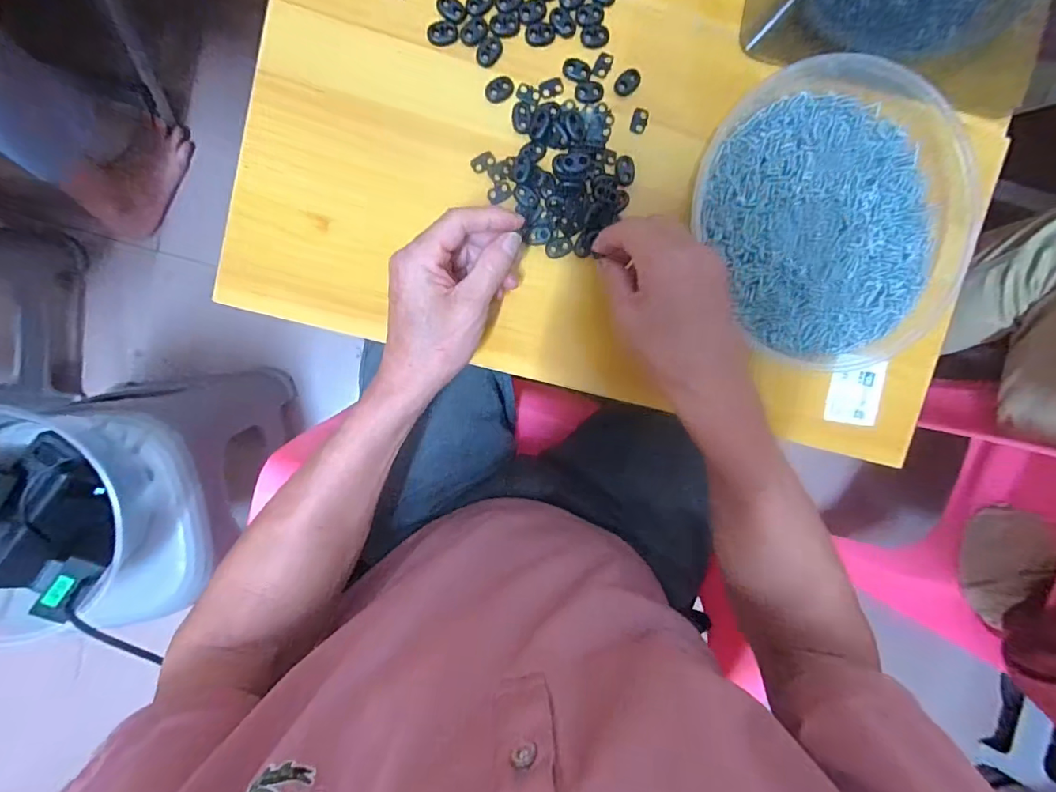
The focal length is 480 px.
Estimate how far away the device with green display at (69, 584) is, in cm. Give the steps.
Opposite edges: (81, 558), (37, 617)
True size ≈ 7.1 cm
Size in pixels = √((81 - 37)² + (617 - 558)²) = 74 px
Distance from the camera = focal length × true size / size in pixels = 480 × 7.1 / 74 = 46.1 cm
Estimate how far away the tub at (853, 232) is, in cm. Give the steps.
Opposite edges: (837, 52), (835, 372)
True size ≈ 25.4 cm
Size in pixels = √((837 - 835)² + (372 - 52)²) = 320 px
Distance from the camera = focal length × true size / size in pixels = 480 × 25.4 / 320 = 38.1 cm
